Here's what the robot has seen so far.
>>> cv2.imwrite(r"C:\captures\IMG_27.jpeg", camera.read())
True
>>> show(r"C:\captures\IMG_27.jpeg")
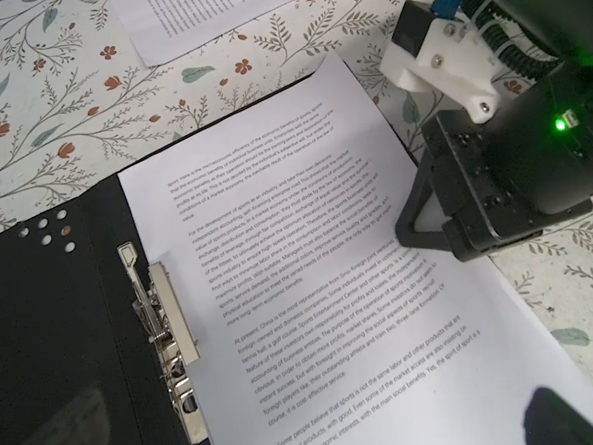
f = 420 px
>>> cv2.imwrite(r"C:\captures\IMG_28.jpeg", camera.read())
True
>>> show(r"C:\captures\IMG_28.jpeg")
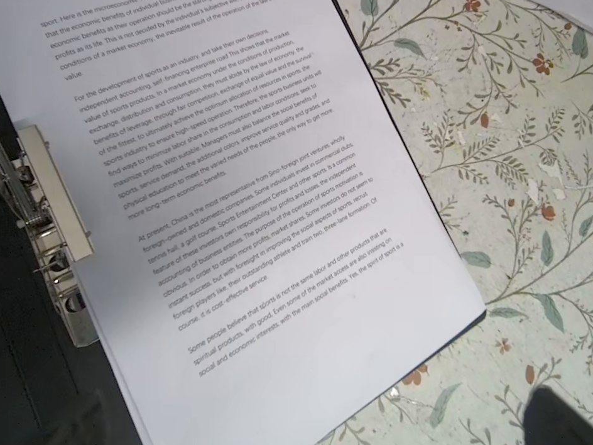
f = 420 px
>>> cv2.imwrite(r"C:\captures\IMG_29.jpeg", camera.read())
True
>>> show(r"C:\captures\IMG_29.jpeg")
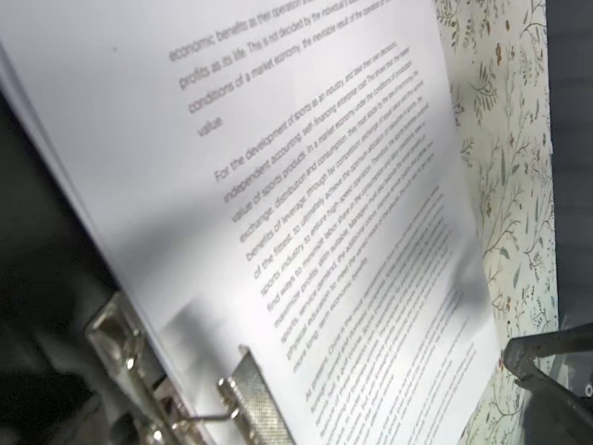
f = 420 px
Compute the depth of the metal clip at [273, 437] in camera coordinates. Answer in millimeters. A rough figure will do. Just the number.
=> 150
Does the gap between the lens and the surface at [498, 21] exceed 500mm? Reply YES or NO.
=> NO
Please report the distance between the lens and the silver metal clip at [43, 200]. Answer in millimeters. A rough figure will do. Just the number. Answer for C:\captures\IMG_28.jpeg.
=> 220
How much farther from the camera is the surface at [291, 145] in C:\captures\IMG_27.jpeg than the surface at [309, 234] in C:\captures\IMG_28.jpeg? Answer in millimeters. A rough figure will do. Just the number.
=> 80
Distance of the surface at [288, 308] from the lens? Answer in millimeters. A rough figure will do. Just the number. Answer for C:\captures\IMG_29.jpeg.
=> 153
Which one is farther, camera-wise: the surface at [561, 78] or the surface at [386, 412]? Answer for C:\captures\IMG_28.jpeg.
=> surface at [561, 78]
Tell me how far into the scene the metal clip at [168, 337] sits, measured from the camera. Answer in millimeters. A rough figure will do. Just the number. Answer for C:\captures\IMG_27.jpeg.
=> 300
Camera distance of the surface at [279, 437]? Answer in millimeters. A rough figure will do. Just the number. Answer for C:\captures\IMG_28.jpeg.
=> 250
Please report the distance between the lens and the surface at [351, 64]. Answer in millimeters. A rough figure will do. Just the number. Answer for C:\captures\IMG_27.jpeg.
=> 378
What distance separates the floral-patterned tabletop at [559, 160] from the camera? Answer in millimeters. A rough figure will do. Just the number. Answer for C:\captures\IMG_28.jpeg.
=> 320
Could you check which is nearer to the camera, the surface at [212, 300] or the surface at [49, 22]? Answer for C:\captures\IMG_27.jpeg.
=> surface at [212, 300]
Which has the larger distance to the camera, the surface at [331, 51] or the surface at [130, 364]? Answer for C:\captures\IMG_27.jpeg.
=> surface at [331, 51]
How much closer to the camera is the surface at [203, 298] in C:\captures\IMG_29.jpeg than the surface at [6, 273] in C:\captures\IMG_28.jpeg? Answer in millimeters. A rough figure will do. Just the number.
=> 103
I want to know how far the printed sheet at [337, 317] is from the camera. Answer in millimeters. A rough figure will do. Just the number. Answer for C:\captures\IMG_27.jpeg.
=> 296
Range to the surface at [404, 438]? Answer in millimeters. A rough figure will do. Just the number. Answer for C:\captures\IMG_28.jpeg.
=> 268
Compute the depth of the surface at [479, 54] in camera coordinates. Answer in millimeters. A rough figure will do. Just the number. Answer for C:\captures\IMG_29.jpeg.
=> 303
